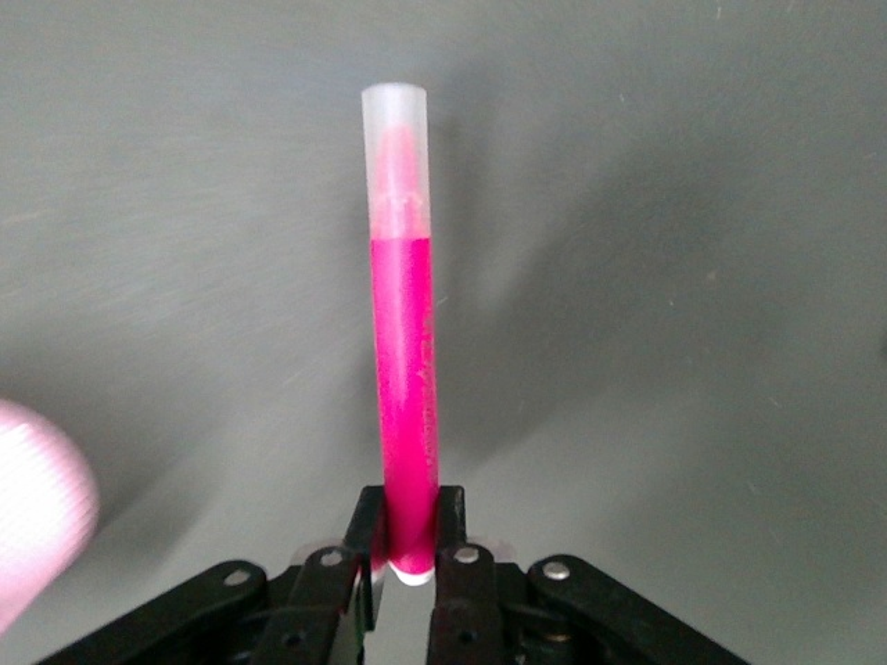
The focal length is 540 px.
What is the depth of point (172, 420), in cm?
19.9
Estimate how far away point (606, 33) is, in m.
0.177
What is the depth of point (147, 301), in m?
0.187
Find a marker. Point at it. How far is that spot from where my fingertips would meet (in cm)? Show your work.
Where the fingertips would meet: at (414, 541), depth ≈ 16.4 cm
Marker: at (395, 125), depth ≈ 12.3 cm
Ahead = object depth - fingertip depth = 12.3 - 16.4 = -4.1 cm
Right of the fingertips ≈ -0.2 cm
Down from the fingertips ≈ -11.1 cm
Distance = √(ahead² + right² + down²) = √((-4.1)² + (-0.2)² + (-11.1)²) = 11.8 cm
